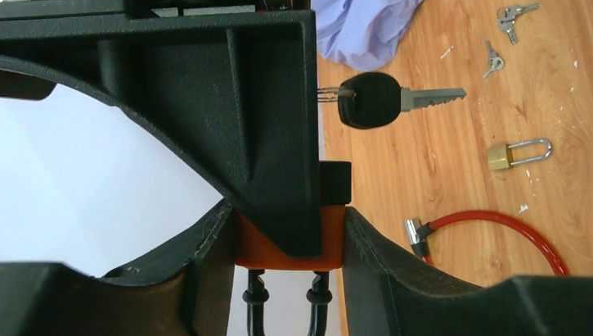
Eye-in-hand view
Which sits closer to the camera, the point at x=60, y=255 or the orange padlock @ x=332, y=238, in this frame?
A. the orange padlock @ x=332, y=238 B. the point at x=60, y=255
A
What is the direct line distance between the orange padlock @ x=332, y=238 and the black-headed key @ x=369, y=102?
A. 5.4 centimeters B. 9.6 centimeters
A
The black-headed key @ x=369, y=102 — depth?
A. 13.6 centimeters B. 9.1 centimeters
A
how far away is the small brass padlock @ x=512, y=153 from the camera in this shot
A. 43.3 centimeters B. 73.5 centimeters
A
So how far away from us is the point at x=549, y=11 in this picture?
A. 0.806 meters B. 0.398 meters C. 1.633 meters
B
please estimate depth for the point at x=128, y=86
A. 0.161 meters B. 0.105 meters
B
